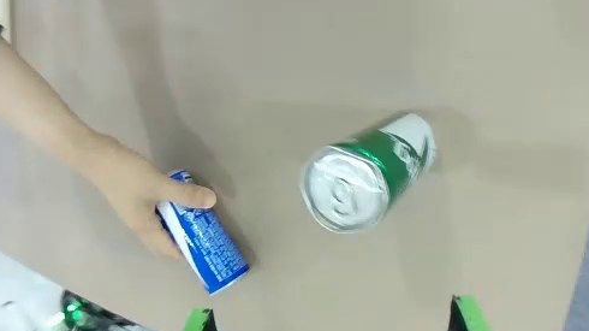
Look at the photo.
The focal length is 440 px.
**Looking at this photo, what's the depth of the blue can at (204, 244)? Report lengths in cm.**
Maybe 44.5 cm.

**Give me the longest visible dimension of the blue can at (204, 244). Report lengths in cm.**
About 9.7 cm, I think.

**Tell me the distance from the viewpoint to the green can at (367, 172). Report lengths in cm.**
Looks like 23.3 cm.

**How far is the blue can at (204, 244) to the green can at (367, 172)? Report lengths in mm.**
Just about 259 mm.

